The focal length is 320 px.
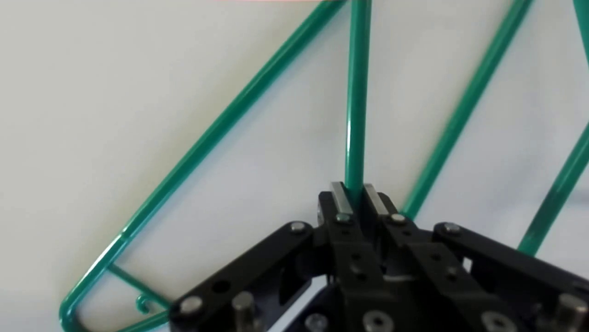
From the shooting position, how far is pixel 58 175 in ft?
0.599

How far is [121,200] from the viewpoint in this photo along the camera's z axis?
187 mm

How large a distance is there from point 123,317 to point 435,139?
0.228 m

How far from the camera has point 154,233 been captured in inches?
7.62

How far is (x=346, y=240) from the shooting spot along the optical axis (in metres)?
0.108

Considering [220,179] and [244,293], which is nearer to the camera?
[244,293]

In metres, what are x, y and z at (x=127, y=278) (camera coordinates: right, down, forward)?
(-0.102, 0.071, 0.199)

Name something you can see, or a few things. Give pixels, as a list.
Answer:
- green plastic hanger (357, 101)

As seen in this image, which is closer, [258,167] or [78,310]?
[258,167]

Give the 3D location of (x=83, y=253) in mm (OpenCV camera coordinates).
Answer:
(-129, 55, 196)

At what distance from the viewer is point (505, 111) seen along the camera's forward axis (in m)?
0.176

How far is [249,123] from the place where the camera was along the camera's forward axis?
176mm

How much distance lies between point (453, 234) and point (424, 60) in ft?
0.319

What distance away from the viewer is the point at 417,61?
6.62 inches

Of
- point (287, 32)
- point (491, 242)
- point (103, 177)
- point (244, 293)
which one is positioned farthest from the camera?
point (103, 177)

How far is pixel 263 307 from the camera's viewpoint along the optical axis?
3.81 inches

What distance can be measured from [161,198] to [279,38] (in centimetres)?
11.1

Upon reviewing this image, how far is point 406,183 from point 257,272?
0.123 meters
